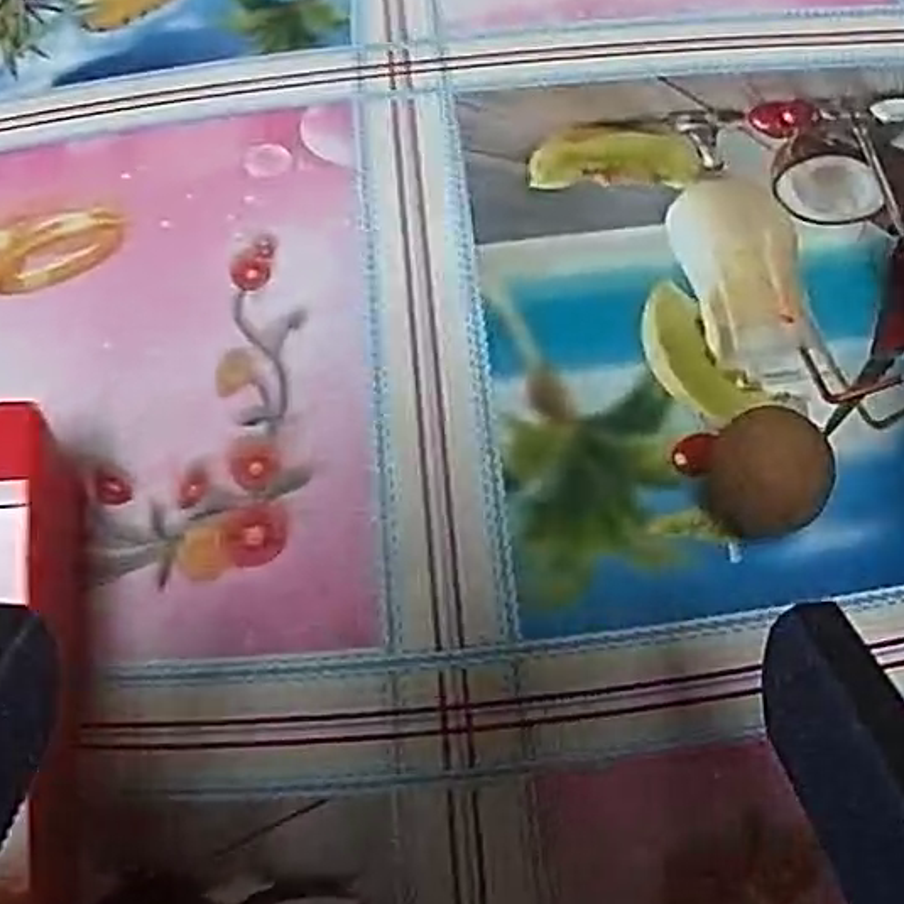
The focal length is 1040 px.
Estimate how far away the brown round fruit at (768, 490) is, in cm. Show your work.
Physical span ≈ 2.1 cm
Opposite edges: (768, 406), (768, 538)
Span in the image = 538 − 406 = 132 px
Depth = focal length × physical span ÷ span in the image = 1040 × 2.1 ÷ 132 = 16.5 cm
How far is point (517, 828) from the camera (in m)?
0.14
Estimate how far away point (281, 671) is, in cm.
16.2
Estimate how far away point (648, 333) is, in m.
0.19
